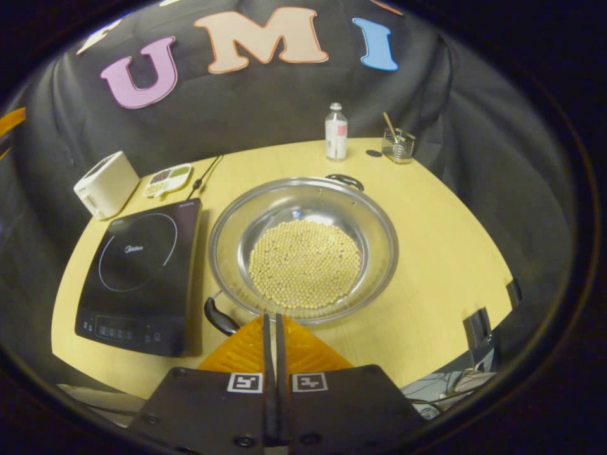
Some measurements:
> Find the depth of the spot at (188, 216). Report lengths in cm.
34.5 cm
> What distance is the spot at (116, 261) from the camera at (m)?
0.258 m
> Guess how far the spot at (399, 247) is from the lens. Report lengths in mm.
355 mm
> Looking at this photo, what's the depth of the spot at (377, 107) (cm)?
58.9 cm
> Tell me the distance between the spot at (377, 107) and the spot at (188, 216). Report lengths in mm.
737 mm
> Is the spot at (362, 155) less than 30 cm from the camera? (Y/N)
N
